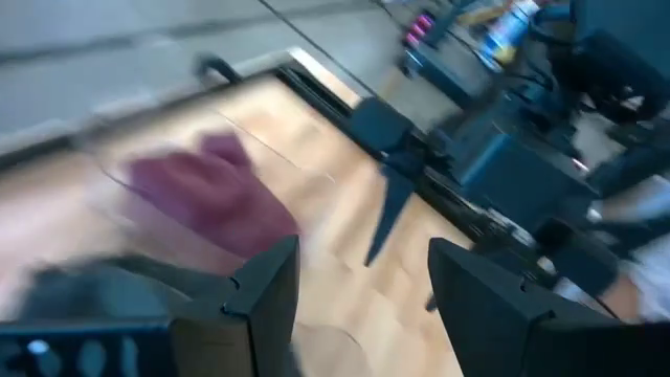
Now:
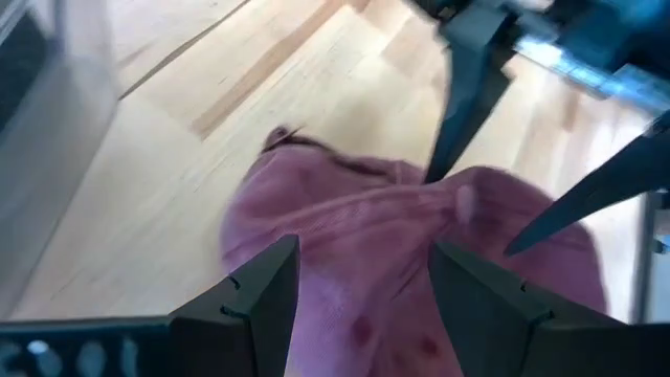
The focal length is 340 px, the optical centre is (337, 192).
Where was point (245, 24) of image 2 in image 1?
[339, 311]
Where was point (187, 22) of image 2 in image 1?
[317, 315]
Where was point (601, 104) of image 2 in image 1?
hidden
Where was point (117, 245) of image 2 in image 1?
out of view
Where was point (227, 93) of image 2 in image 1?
[338, 353]
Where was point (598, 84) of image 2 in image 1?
moved
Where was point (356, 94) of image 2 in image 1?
[389, 343]
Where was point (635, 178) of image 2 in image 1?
moved
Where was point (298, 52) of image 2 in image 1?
[362, 323]
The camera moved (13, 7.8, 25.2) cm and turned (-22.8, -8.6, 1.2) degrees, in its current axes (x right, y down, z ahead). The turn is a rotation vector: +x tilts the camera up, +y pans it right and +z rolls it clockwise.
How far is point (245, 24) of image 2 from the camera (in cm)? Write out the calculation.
In image 1: (339, 311)
Lens distortion: small
With the camera's turn undone = (339, 311) rotated by (22.8, 8.6, -1.2) degrees = (391, 171)
Parallax in y = 171 − 24 = 147 px
Pixels from centre = 171 − 192 = -21 px
Depth = (focal length × move down − pixels from centre × move ahead) / parallax = (340 × 7.8 − (-21) × 25.2) / 147 = (2652 − (-529.2)) / 147 = 3181.2 / 147 = 21.6 cm
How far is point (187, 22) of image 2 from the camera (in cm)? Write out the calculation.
In image 1: (317, 315)
Lens distortion: small
With the camera's turn undone = (317, 315) rotated by (22.8, 8.6, -1.2) degrees = (370, 174)
Parallax in x = 370 − 187 = 183 px
Pixels from centre = 370 − 337 = 33 px
Depth = (focal length × move right − pixels from centre × move ahead) / parallax = (340 × 13 − 33 × 25.2) / 183 = (4420 − 831.6) / 183 = 3588.4 / 183 = 19.6 cm
